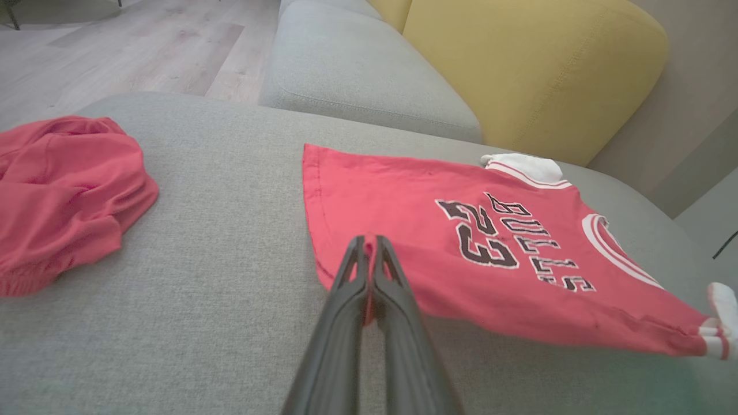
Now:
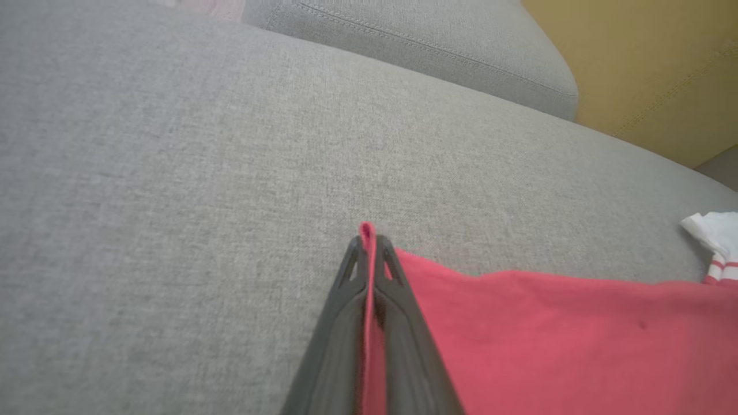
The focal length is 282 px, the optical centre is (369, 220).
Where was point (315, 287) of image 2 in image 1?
[301, 178]
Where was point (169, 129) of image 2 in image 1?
[249, 140]
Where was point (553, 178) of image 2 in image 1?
[413, 156]
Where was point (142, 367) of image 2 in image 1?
[253, 188]
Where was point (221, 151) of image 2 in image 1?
[267, 146]
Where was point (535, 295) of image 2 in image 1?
[384, 184]
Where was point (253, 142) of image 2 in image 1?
[278, 143]
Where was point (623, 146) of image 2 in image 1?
[479, 146]
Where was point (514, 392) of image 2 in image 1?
[368, 203]
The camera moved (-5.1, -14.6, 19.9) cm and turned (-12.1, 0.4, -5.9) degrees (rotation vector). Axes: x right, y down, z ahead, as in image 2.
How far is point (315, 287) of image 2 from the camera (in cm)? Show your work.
Same point in image 1: (301, 178)
Lens distortion: small
With the camera's turn undone = (301, 178) rotated by (12.1, -0.4, 5.9) degrees = (303, 107)
Parallax in y = 107 - 287 = -180 px
Pixels from centre = 107 - 220 = -113 px
Depth = (focal length · move down - pixels from centre · move ahead) / parallax = (282 · (-14.6) - (-113) · 19.9) / (-180) = (-4117.2 - (-2248.7)) / (-180) = -1868.5 / (-180) = 10.4 cm
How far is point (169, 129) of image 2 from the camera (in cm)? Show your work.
Same point in image 1: (249, 140)
Lens distortion: small
With the camera's turn undone = (249, 140) rotated by (12.1, -0.4, 5.9) degrees = (248, 56)
Parallax in x = 248 - 169 = 79 px
Pixels from centre = 248 - 369 = -121 px
Depth = (focal length · move right - pixels from centre · move ahead) / parallax = (282 · (-5.1) - (-121) · 19.9) / 79 = (-1438.2 - (-2407.9)) / 79 = 969.7 / 79 = 12.3 cm
